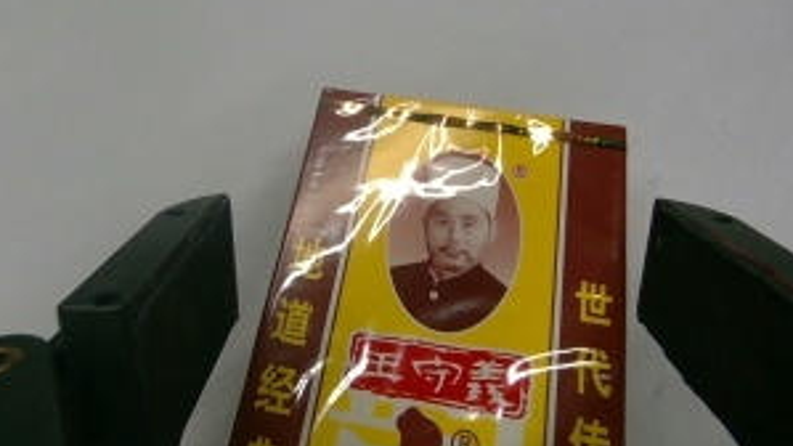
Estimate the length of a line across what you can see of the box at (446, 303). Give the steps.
Physical size ≈ 5.8 cm
Edge pixels: (266, 303), (624, 303)
Size in pixels = 624 - 266 = 358 px
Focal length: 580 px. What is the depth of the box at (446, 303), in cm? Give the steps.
Depth = focal length * physical size / size in pixels = 580 * 5.8 / 358 = 9.4 cm
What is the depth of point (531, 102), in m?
0.139
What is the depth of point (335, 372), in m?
0.090
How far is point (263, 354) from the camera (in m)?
0.091
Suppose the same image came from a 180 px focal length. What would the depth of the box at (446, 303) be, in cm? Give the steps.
Depth = focal length * physical size / size in pixels = 180 * 5.8 / 358 = 2.9 cm
